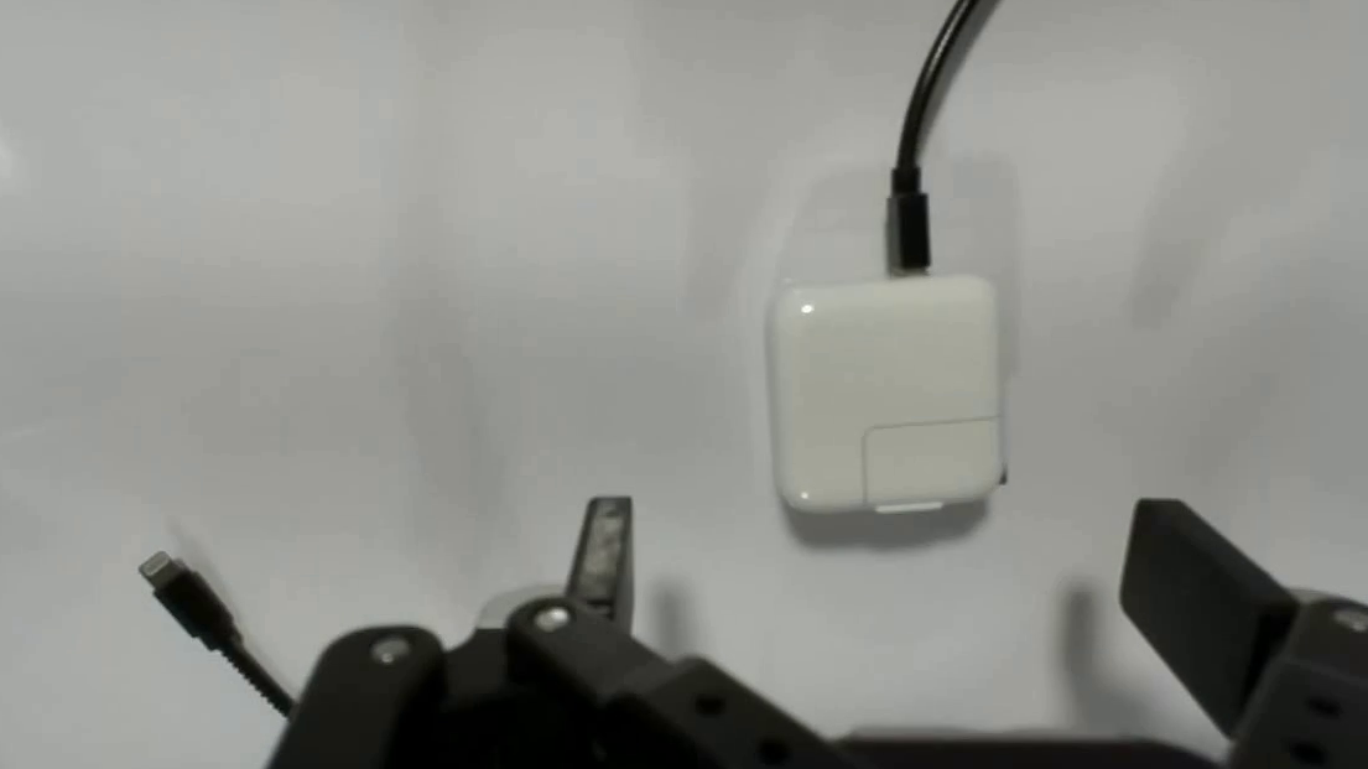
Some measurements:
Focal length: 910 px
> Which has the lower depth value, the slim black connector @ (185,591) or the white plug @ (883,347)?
the white plug
